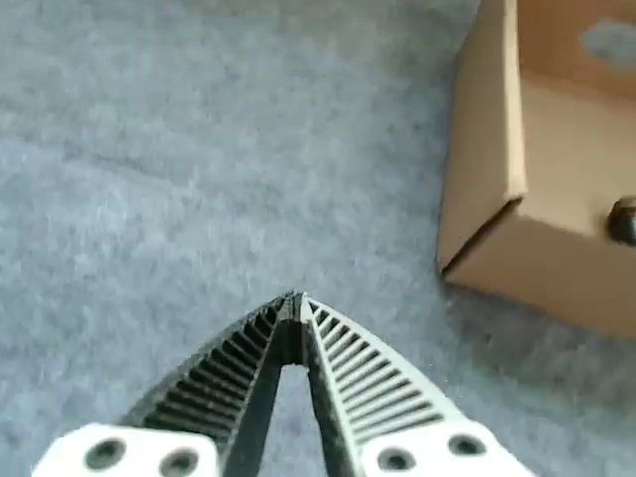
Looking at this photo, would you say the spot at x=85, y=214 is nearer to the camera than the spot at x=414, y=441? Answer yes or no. No
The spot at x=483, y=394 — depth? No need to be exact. 0.18 m
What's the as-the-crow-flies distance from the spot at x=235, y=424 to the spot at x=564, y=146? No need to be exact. 0.24 m
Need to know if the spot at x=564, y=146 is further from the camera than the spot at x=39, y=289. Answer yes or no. Yes
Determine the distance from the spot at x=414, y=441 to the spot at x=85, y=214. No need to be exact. 0.15 m
